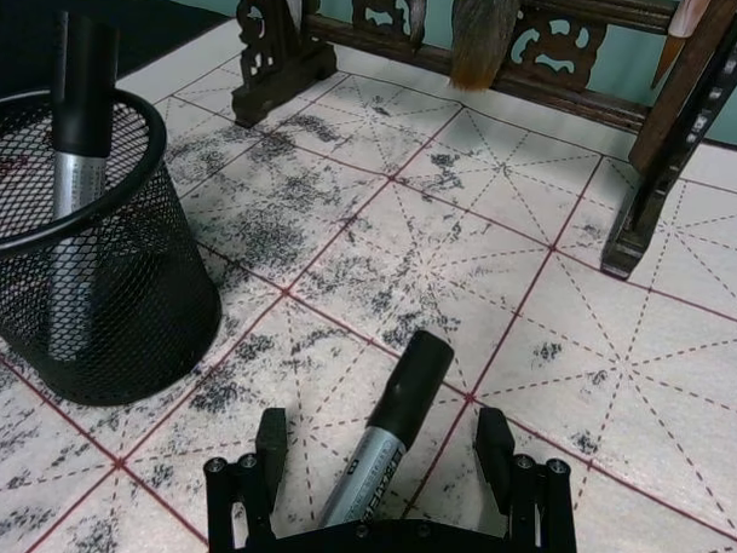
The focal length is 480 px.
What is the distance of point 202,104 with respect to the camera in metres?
0.348

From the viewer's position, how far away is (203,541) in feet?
0.540

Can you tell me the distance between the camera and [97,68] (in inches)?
6.26

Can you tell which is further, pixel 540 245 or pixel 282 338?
pixel 540 245

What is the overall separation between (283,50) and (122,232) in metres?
0.222

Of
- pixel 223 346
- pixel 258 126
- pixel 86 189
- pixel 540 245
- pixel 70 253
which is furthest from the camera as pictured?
pixel 258 126

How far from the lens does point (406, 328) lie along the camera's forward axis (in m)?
0.220

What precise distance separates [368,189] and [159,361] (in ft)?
0.497

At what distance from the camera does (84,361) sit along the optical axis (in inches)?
6.92

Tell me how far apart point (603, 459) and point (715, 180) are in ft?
0.655

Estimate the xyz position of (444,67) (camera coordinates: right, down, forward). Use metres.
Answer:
(0.043, -0.117, 0.265)

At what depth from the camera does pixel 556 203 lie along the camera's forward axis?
10.72 inches

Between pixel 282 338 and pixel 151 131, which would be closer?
pixel 151 131

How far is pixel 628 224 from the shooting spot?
230 mm

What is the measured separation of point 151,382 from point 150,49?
1.103 feet

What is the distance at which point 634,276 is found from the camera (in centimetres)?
23.6

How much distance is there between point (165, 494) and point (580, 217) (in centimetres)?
24.1

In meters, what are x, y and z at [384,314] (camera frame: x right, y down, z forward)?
(0.007, 0.018, 0.225)

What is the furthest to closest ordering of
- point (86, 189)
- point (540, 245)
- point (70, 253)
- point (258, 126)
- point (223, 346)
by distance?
point (258, 126) > point (540, 245) > point (223, 346) > point (86, 189) > point (70, 253)

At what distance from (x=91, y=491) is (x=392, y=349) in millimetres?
129

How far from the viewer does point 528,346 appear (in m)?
0.212

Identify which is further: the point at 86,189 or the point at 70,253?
the point at 86,189

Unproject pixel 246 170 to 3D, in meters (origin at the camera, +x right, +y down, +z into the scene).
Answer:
(-0.077, -0.067, 0.298)
